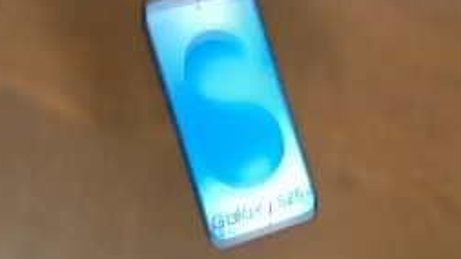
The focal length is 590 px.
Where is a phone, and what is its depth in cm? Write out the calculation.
Pixel: (204, 26)
Edge pixels: (176, 125), (282, 93)
Apparent size = √((282 - 176)² + (125 - 93)²) = 111 px
Physical size ≈ 7.3 cm
Distance from the camera = focal length × physical size / apparent size = 590 × 7.3 / 111 = 38.8 cm
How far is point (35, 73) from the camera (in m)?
0.354
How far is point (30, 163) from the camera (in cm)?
34.9
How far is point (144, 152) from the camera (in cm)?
36.9
